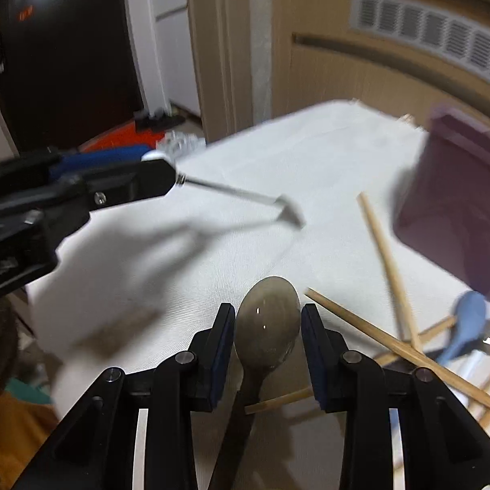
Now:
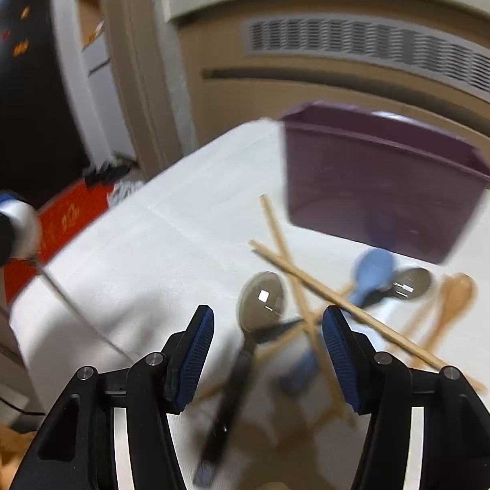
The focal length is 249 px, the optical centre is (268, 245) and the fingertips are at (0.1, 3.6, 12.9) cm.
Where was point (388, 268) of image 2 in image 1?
[482, 317]
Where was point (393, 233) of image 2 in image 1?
[487, 275]
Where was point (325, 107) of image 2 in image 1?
[461, 121]
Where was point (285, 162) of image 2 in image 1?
[414, 169]
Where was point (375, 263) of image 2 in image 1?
[476, 310]
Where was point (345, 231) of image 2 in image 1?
[446, 261]
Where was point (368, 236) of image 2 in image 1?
[465, 272]
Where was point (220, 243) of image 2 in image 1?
[316, 243]
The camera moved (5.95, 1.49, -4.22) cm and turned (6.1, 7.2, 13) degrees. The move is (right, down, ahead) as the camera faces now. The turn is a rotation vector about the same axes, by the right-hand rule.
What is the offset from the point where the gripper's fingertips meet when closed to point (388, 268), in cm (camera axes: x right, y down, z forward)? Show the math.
In image 1: (482, 317)
Lens distortion: too large to triangulate
Depth: about 18.8 cm
Right of the camera: about 10.0 cm
Down from the camera: about 1.9 cm
From the fingertips = (right, down, depth) - fingertips = (10.0, 1.9, 18.8) - (0.1, 3.6, 12.9) = (9.9, -1.7, 5.9) cm
Is that point where the fingertips would close? no
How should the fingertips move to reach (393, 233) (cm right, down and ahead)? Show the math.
In image 1: (487, 275)
Lens distortion: too large to triangulate
Depth: about 19.3 cm
Right of the camera: about 10.7 cm
Down from the camera: about -1.0 cm
From the fingertips = (right, down, depth) - fingertips = (10.7, -1.0, 19.3) - (0.1, 3.6, 12.9) = (10.6, -4.6, 6.4) cm
Is that point where the fingertips would close? no
